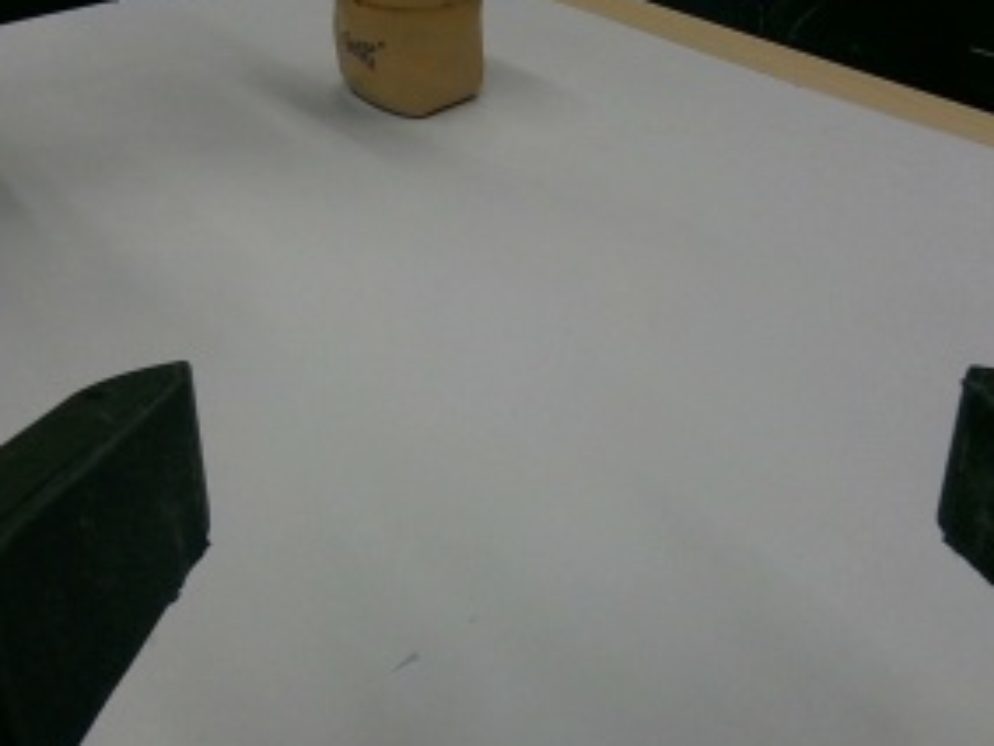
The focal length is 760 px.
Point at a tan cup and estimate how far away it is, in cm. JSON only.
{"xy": [411, 19], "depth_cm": 37.1}
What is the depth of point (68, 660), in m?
0.07
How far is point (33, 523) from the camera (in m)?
0.06
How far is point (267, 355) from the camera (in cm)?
26.6
